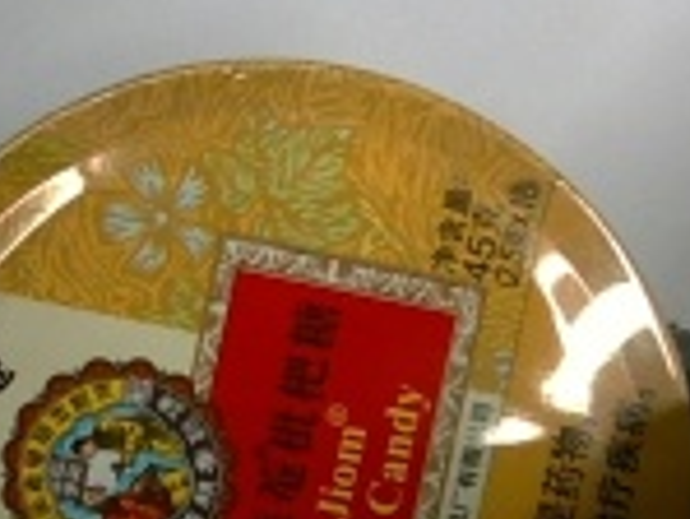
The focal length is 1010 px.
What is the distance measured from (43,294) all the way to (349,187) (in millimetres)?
25

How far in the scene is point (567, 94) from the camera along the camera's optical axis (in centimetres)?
14.9

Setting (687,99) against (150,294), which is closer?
(150,294)

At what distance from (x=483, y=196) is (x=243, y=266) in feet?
0.063

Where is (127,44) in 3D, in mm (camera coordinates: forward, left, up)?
(138, 30, 30)

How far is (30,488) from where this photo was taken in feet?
0.246

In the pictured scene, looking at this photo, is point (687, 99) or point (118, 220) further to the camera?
point (687, 99)

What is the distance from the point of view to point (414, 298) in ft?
0.263

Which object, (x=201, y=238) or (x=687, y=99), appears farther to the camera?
(x=687, y=99)

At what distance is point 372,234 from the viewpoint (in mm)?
79

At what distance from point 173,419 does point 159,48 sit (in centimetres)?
7.6

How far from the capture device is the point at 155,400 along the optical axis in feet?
0.251

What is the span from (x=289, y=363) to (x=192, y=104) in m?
0.021

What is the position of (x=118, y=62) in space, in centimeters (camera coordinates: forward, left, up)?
(13.8, 3.2, 2.7)

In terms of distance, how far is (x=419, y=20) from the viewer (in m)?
0.145

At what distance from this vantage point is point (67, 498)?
0.248ft

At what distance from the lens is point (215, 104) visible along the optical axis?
0.254ft

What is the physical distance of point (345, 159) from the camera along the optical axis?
0.079 metres

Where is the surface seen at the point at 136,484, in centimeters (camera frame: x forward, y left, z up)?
(7.6, 1.6, -1.8)
